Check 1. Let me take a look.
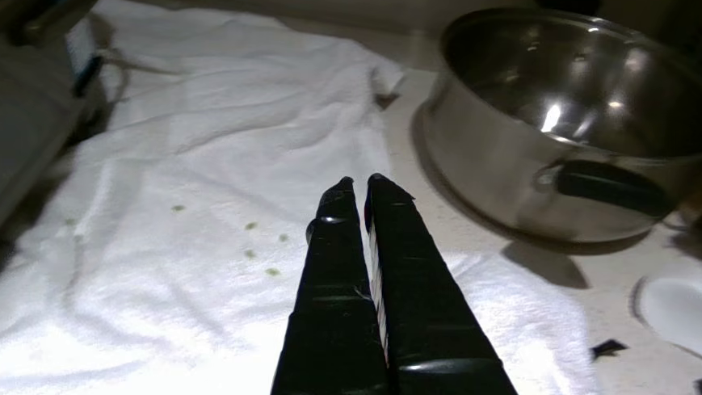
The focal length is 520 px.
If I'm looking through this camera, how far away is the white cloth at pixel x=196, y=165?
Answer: 45.7 cm
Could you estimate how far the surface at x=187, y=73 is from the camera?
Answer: 54.8 cm
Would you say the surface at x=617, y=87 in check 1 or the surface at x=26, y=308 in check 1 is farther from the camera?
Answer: the surface at x=617, y=87 in check 1
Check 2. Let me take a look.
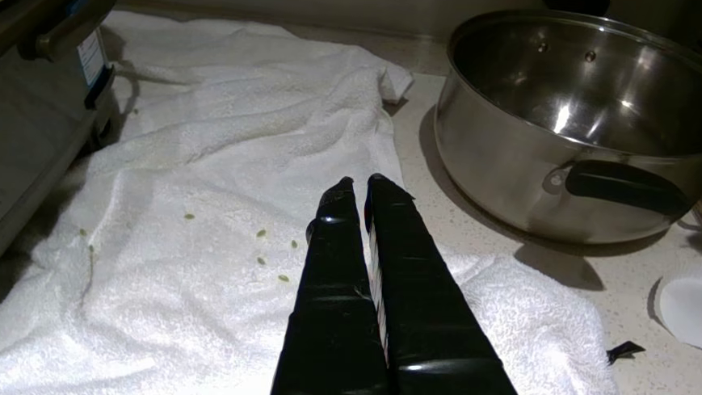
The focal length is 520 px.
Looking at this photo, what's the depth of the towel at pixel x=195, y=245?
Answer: 39.8 cm
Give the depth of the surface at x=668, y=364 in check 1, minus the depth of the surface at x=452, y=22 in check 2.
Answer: -26.2 cm
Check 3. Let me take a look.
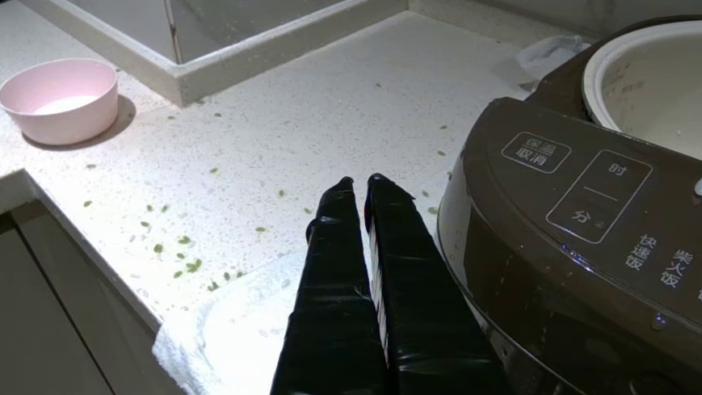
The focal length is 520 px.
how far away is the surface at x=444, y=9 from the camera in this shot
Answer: 78.8 cm
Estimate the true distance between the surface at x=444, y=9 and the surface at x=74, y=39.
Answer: 53.9 cm
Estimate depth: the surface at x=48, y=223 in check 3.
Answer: 56.6 cm
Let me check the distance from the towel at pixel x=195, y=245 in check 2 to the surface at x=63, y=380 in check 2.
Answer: 13.1 cm
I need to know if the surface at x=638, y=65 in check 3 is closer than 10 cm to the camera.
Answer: no
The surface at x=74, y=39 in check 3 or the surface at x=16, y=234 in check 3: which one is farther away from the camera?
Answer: the surface at x=74, y=39 in check 3
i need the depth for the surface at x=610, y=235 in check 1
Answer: 44.2 cm
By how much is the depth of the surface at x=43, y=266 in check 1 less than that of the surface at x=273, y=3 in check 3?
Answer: 29.5 cm
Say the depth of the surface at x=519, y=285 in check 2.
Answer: 31.1 cm
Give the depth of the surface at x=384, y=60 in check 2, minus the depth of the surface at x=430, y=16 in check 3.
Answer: -19.4 cm
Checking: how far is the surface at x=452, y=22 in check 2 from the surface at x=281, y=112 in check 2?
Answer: 27.0 cm
